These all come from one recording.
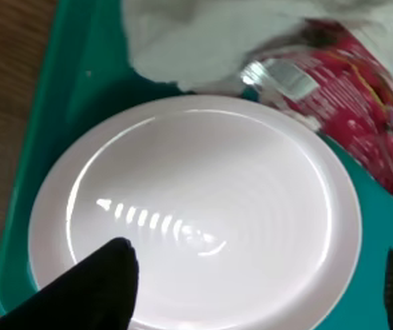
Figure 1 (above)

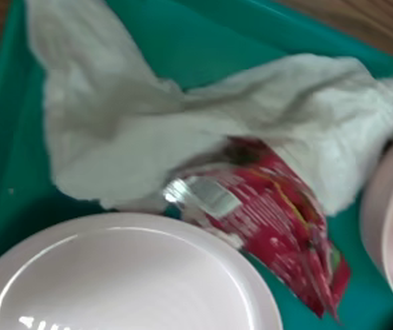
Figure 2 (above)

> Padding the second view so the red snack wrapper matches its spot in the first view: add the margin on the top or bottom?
bottom
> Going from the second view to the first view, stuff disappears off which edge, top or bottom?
top
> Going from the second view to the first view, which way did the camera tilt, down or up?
down
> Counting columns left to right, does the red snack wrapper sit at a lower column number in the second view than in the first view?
yes
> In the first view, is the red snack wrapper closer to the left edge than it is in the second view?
no
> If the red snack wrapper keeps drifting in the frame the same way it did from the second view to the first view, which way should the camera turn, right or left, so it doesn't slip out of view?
right
